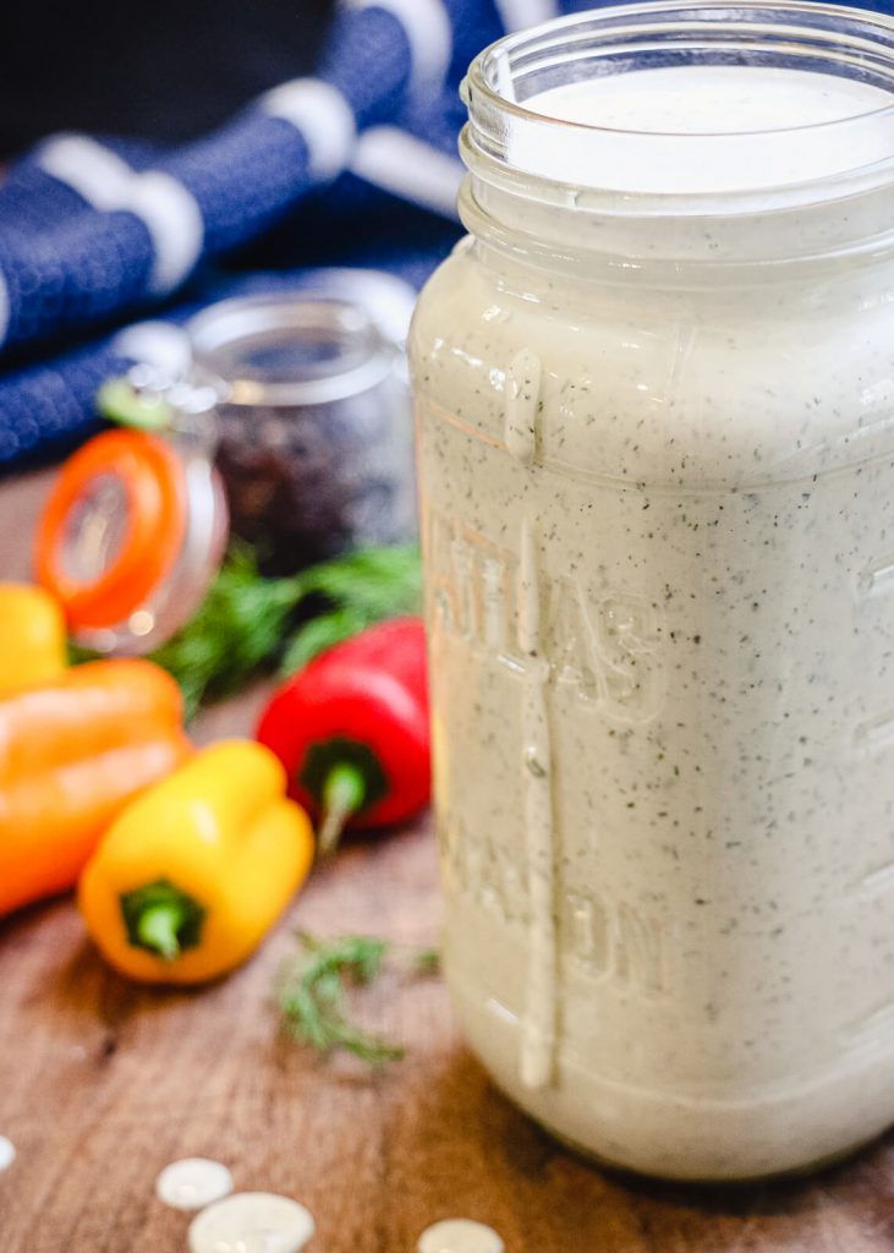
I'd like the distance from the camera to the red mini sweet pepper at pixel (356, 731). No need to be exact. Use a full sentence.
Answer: The depth of the red mini sweet pepper at pixel (356, 731) is 52 cm.
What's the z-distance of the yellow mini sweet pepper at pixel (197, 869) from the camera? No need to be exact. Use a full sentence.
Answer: The depth of the yellow mini sweet pepper at pixel (197, 869) is 48 cm.
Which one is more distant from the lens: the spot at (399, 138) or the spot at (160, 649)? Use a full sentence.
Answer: Of the spot at (399, 138) and the spot at (160, 649), the one farther from the camera is the spot at (399, 138).
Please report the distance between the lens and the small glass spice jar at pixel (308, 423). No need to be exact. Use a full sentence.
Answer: The camera sees the small glass spice jar at pixel (308, 423) at a depth of 57 cm.
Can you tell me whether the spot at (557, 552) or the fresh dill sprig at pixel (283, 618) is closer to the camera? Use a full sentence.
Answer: Of the spot at (557, 552) and the fresh dill sprig at pixel (283, 618), nearest the camera position is the spot at (557, 552).
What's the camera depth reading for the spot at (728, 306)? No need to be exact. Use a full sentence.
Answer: The spot at (728, 306) appears at a camera distance of 38 cm.
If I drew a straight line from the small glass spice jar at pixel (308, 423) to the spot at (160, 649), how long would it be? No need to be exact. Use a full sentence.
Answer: The spot at (160, 649) lies at a distance from the small glass spice jar at pixel (308, 423) of about 6 cm.
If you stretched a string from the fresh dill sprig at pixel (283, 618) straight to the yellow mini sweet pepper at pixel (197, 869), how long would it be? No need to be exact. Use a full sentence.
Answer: The 3D distance between the fresh dill sprig at pixel (283, 618) and the yellow mini sweet pepper at pixel (197, 869) comes to 11 cm.
